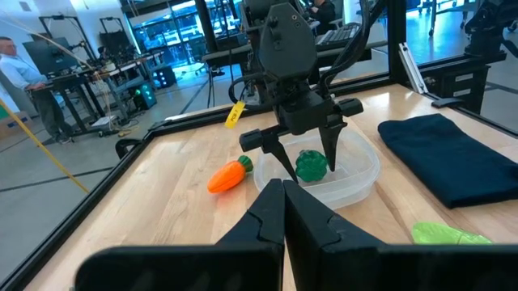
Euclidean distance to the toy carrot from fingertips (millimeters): 341
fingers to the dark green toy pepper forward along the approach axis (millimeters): 269
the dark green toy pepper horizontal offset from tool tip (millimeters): right by 66
